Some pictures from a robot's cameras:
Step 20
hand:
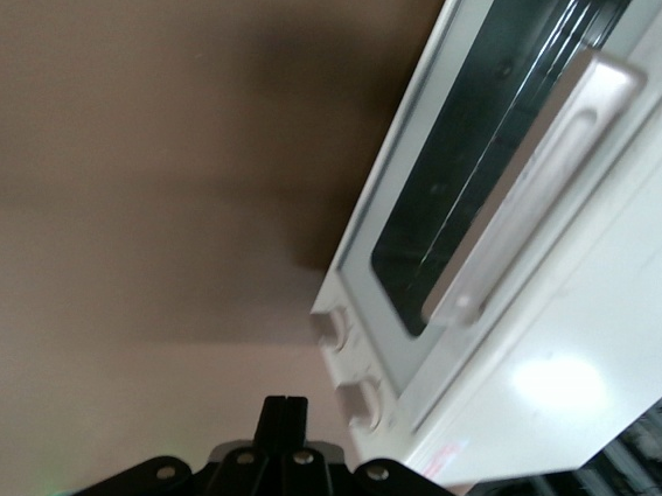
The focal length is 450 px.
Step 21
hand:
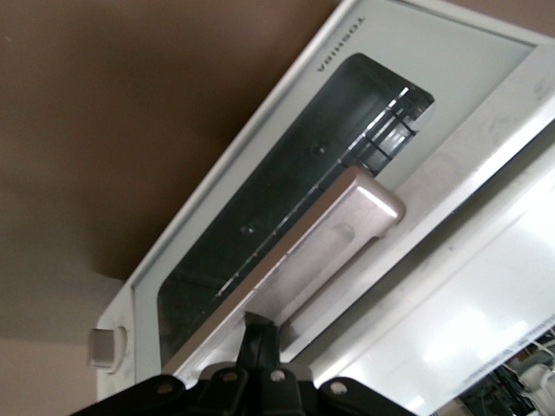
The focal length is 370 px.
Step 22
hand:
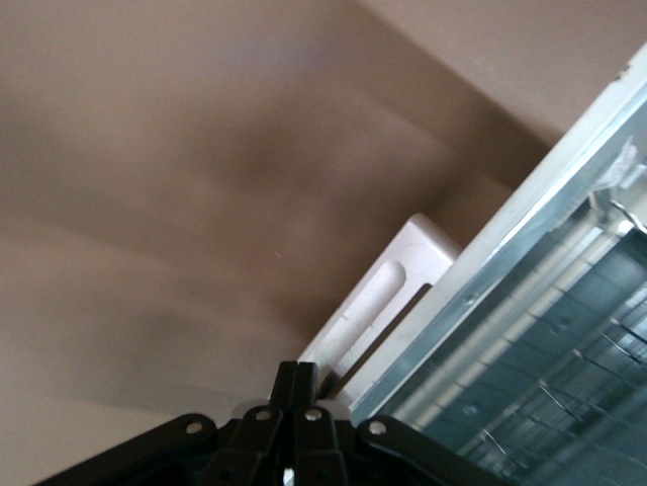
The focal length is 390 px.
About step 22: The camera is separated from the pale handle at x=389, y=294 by 6.5 in.
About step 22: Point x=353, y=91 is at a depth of 8.0 in.
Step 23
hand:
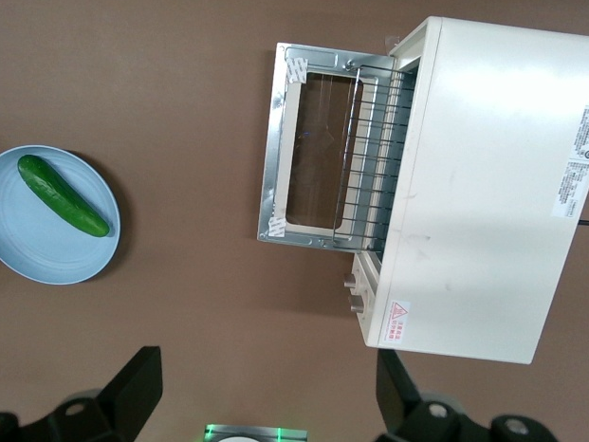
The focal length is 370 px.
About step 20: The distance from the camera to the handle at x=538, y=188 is 7.5 in.
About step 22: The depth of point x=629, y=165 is 5.1 in.
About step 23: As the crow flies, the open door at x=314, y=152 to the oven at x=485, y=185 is 10.6 in.
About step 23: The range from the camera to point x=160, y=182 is 23.0 in.
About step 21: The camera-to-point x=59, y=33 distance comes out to 8.7 in.
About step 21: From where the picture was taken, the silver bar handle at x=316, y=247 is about 5.5 in away.
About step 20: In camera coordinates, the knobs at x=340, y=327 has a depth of 14.3 in.
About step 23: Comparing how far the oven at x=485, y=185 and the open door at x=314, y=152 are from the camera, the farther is the open door.
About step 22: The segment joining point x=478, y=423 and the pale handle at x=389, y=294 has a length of 4.4 in.
